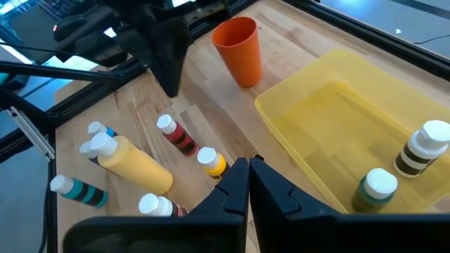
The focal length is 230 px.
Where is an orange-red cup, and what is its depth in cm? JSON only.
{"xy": [235, 35], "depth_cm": 45.3}
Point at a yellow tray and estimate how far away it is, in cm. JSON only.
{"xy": [342, 112], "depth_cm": 39.6}
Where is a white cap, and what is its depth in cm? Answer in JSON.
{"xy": [380, 183], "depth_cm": 23.0}
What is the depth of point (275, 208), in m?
0.06
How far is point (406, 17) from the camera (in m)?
1.59
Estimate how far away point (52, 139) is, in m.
0.61
